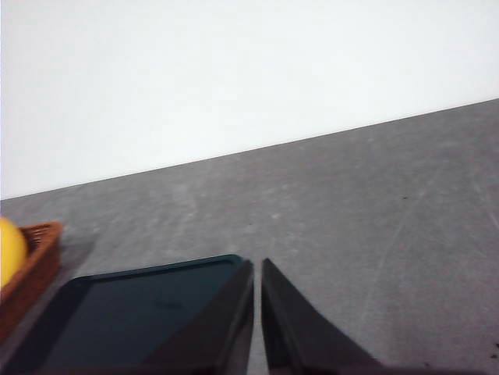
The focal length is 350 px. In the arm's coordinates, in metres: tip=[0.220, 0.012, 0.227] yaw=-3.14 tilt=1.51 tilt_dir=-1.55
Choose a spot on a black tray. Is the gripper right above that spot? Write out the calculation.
Black tray: at (141, 313)
Spot straight below the gripper: below the picture
Error right in the picture ≈ -0.194 m
Error up in the picture ≈ 0.214 m
Picture right, in the arm's axes = (cos(yaw), sin(yaw)) = (cos(-3.14), sin(-3.14)) = (-1.000, -0.002)
Picture up, in the arm's axes = (-sin(yaw), cos(yaw)) = (0.002, -1.000)
Move = error right × picture right + error up × picture up = -0.194 × (-1.000, -0.002) + 0.214 × (0.002, -1.000) = (0.194, -0.214) m
Goal = tip + move = (0.220, 0.012) + (0.194, -0.214) = (0.414, -0.202) m
Distance to move = √(0.194² + (-0.214)²) = 0.289 m
Lined up (within 0.02 m)? 0.289 ≥ 0.02, so no
